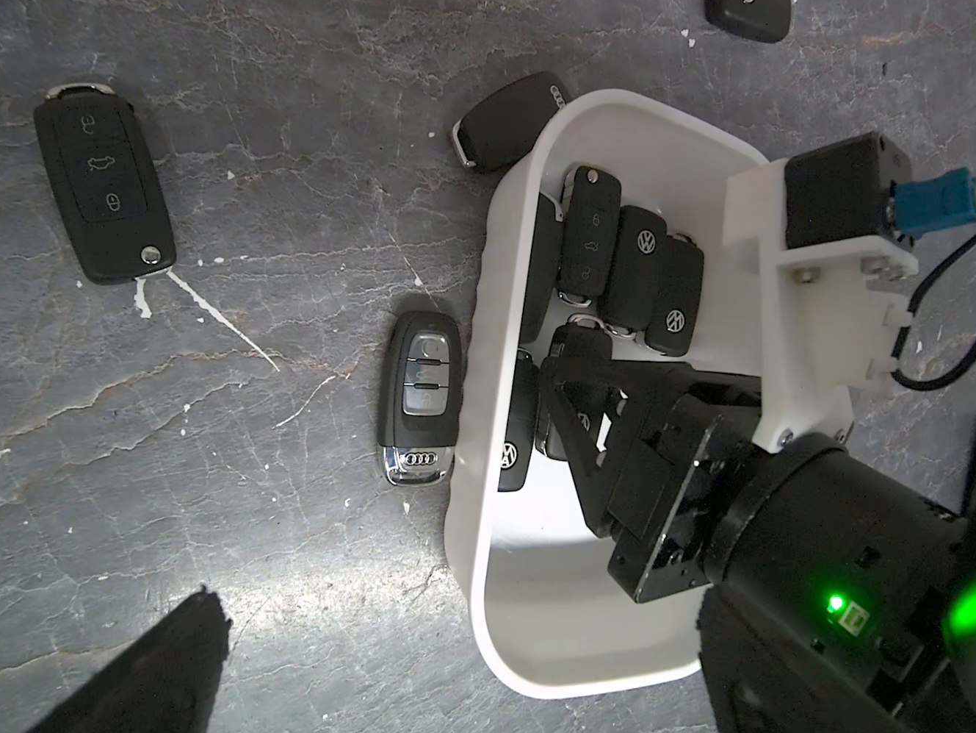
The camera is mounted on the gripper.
the black car key seen at (x=98, y=162) fingertip range	7.7 in
fingertip-to-white storage box seen at (x=563, y=634) lateral offset	right 2.0 in
the plain black key seen at (x=627, y=300) camera depth	10.8 in
L/R offset from the jaws to the plain black key seen at (x=627, y=300)	right 3.6 in
the white storage box seen at (x=563, y=634) forward distance from tips along the tool axis	3.7 in
